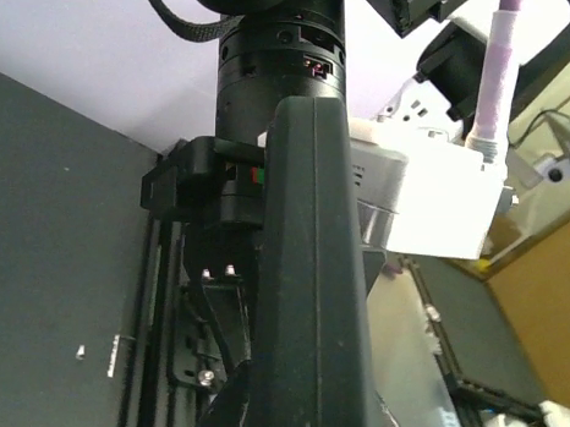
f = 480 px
Input: From this vantage point, how far off is pixel (415, 6)? Measure in centimeters. No need to be exact. Number only.
Output: 20
Input: Measure pixel (43, 197) to pixel (362, 133), straight line. Measure in centimeters. No need to be exact. Number only.
Output: 47
Input: Given pixel (362, 133) and pixel (15, 301), return the one closer to the camera.
Output: pixel (362, 133)
Input: What's the camera's distance to pixel (159, 284)? Measure in centimeters. No need to be exact. Number only.
Output: 53
